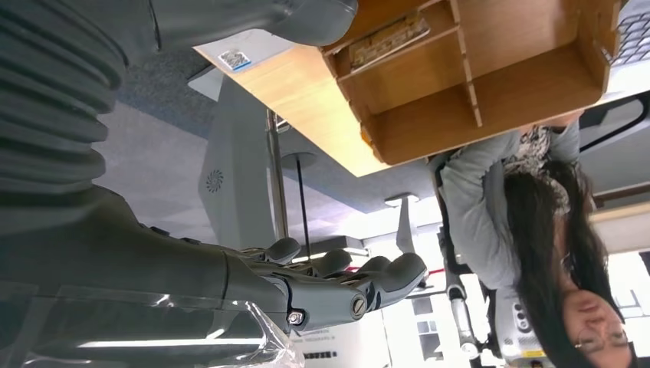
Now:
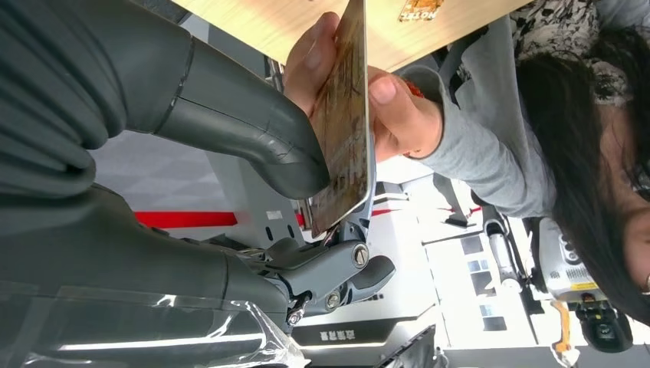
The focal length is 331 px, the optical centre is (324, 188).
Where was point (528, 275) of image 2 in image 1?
[483, 340]
